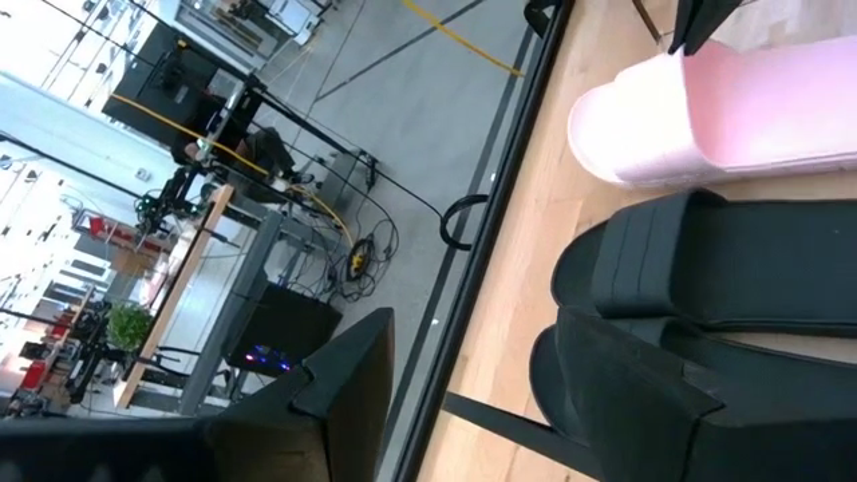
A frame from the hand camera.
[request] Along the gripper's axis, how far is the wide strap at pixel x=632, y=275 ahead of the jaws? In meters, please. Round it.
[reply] approx. 0.17 m
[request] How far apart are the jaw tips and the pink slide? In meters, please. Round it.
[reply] approx. 0.31 m
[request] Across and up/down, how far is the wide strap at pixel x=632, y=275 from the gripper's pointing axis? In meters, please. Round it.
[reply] 0.12 m right, 0.06 m down
